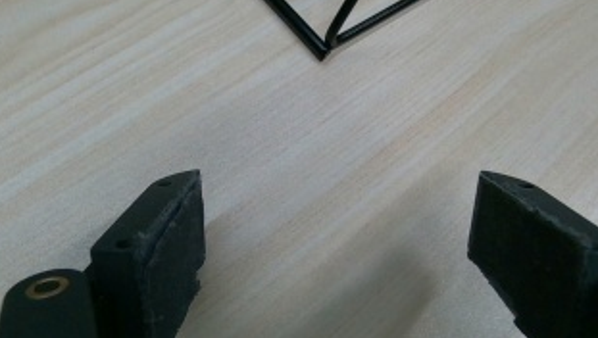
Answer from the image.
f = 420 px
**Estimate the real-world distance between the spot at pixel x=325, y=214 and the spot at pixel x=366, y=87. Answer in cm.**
In the real scene, the spot at pixel x=325, y=214 and the spot at pixel x=366, y=87 are separated by 5 centimetres, point to point.

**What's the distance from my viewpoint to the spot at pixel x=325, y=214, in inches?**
The range from the camera to the spot at pixel x=325, y=214 is 5 inches.

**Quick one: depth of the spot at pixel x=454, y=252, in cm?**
From the lens, the spot at pixel x=454, y=252 is about 12 centimetres away.

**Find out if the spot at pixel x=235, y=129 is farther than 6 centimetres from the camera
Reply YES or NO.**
YES.

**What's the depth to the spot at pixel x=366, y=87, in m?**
From the lens, the spot at pixel x=366, y=87 is about 0.14 metres away.

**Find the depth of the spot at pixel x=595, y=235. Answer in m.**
The estimated depth of the spot at pixel x=595, y=235 from the camera is 0.07 metres.

